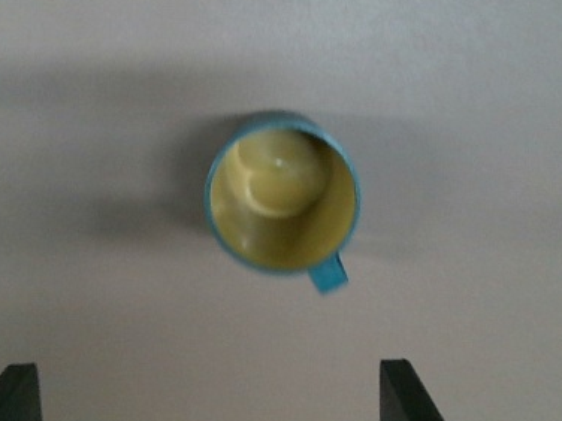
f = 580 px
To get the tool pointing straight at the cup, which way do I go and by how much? 0.034 metres right; 0.012 metres up.
